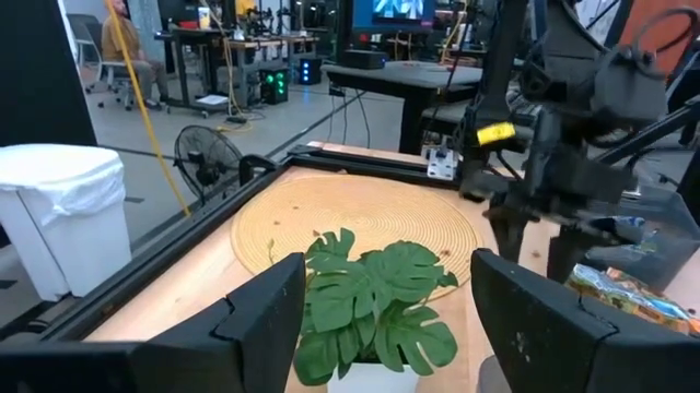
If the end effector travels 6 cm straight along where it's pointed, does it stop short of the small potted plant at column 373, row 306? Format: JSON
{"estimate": true}
